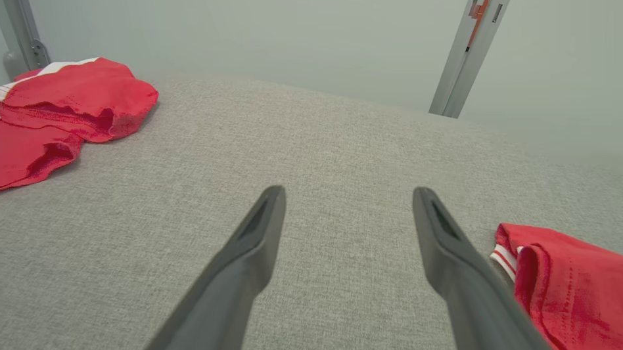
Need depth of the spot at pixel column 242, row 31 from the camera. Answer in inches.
around 28.7 inches

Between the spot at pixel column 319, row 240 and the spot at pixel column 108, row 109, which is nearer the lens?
the spot at pixel column 319, row 240

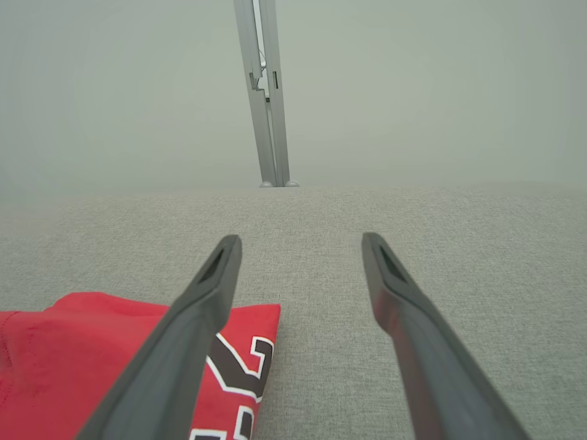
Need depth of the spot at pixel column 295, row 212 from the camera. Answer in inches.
around 15.6 inches

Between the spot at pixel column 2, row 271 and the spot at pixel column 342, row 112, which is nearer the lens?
the spot at pixel column 2, row 271

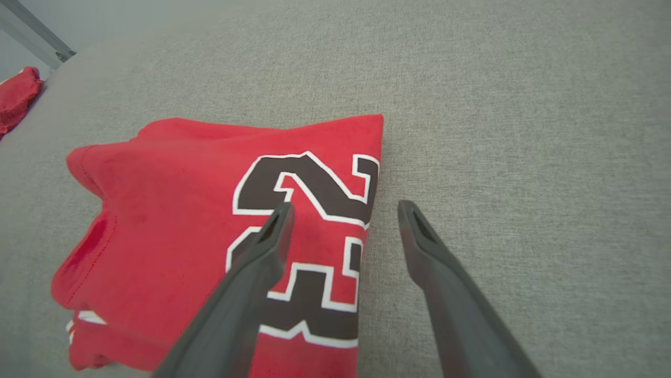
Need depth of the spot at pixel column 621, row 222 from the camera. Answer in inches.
around 5.1 inches

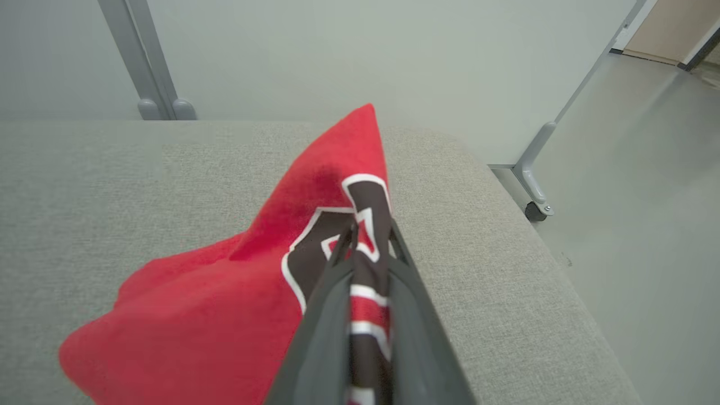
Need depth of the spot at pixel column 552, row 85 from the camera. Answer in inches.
around 28.0 inches

